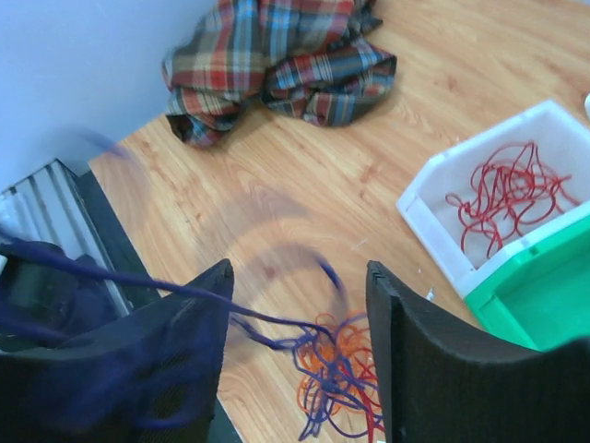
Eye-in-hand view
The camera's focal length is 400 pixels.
Find the distance between point <460, 67> and the camera.
[a] 26.4 cm
[b] 53.6 cm
[c] 221.2 cm
[d] 108.9 cm
Answer: b
Find the distance between point <32, 186> and the camera.
[a] 61.4 cm
[b] 32.1 cm
[c] 16.8 cm
Answer: a
Find the distance between point <266, 101> and the camera.
[a] 55.3 cm
[b] 201.1 cm
[c] 105.4 cm
[d] 383.5 cm
Answer: a
Find the distance between point <298, 311> and the camera.
[a] 41.6 cm
[b] 161.1 cm
[c] 81.9 cm
[d] 317.0 cm
Answer: a
Find the distance between point <506, 166> and the camera.
[a] 41.6 cm
[b] 177.7 cm
[c] 367.5 cm
[d] 86.0 cm
Answer: a
Find the distance between point <347, 365> and the camera.
[a] 37.6 cm
[b] 24.0 cm
Answer: a
Say the depth of point <41, 281>.
[a] 158.4 cm
[b] 35.2 cm
[c] 74.7 cm
[d] 16.6 cm
Answer: b
Distance of point <506, 166> relative to point <298, 311>?
[a] 55.3 cm
[b] 27.3 cm
[c] 111.8 cm
Answer: b
